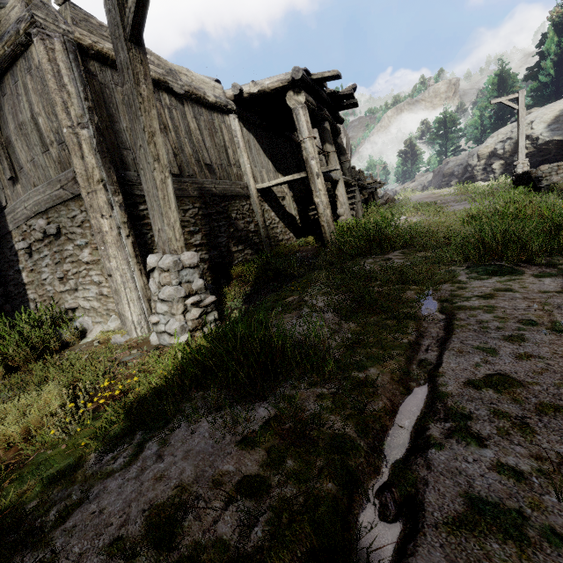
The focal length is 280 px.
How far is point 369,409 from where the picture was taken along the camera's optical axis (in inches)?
76.1

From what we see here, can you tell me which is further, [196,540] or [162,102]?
[162,102]

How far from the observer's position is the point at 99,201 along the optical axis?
14.4ft

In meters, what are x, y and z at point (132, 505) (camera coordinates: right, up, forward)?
(-0.84, -1.27, 1.59)

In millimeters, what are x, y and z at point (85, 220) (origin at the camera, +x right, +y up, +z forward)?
(-3300, 1031, 4746)

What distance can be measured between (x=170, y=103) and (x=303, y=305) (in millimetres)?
5862

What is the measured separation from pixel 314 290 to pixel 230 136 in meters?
6.24

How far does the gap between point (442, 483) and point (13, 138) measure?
25.1ft

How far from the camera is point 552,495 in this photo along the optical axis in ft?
4.06

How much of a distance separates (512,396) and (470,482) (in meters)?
0.74

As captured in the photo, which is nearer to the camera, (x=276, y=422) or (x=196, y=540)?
(x=196, y=540)

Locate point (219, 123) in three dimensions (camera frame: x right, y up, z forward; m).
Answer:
(-1.77, 4.51, 8.05)

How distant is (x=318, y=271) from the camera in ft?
19.6

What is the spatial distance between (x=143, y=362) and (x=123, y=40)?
3.96 meters

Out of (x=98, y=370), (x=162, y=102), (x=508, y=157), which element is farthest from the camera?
(x=508, y=157)

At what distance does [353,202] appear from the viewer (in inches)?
442

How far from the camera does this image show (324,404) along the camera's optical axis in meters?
2.08

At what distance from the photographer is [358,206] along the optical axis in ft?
39.6

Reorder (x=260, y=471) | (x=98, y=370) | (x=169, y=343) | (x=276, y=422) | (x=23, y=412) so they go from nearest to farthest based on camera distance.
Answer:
1. (x=260, y=471)
2. (x=276, y=422)
3. (x=23, y=412)
4. (x=98, y=370)
5. (x=169, y=343)

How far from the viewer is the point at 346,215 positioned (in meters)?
10.1

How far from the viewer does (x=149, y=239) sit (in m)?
5.32

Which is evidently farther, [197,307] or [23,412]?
[197,307]

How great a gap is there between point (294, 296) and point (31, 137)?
5.31 metres
